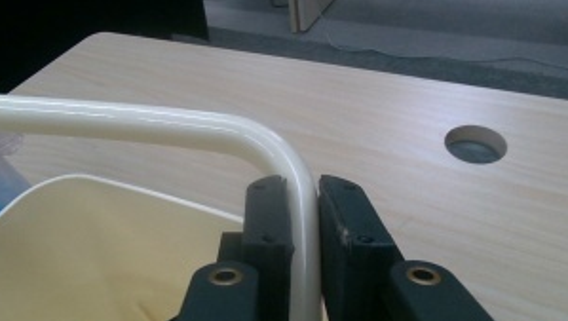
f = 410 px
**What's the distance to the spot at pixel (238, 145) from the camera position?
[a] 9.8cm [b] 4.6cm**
[a] 9.8cm

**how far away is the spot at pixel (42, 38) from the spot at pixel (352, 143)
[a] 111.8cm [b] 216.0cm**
[a] 111.8cm

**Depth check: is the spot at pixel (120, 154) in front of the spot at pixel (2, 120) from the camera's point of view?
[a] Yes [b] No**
[b] No

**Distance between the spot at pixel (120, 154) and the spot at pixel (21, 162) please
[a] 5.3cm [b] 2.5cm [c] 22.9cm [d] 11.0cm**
[d] 11.0cm

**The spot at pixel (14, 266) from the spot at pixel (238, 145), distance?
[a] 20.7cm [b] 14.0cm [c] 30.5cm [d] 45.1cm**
[b] 14.0cm

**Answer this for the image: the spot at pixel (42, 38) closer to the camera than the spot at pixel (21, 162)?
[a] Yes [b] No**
[b] No

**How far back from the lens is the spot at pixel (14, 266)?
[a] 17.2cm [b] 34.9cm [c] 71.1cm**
[a] 17.2cm

